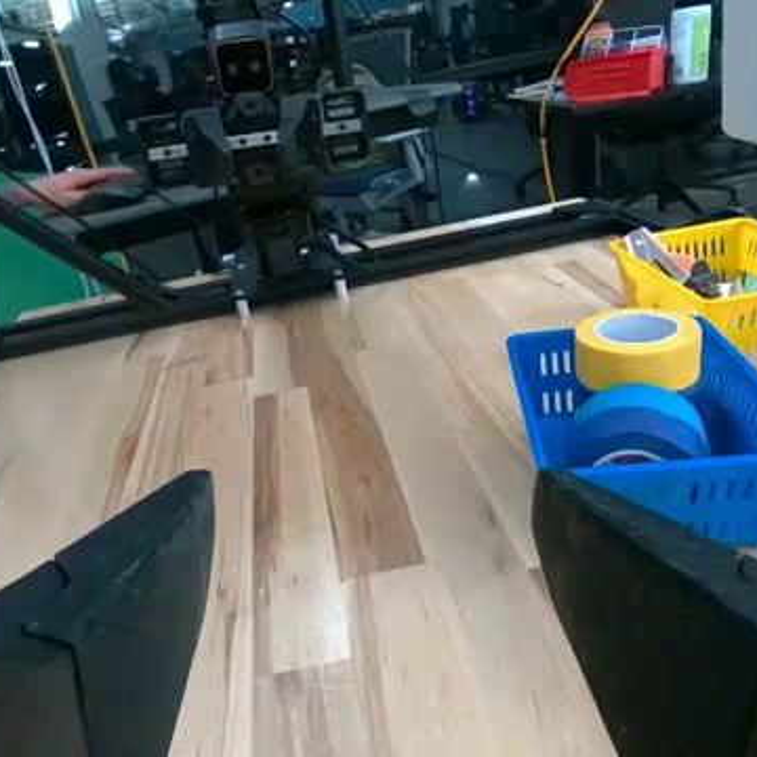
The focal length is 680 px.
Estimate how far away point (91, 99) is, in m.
3.03
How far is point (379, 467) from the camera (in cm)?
41.9
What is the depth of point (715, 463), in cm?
27.5
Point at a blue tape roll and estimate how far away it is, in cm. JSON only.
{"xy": [640, 423], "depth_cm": 30.6}
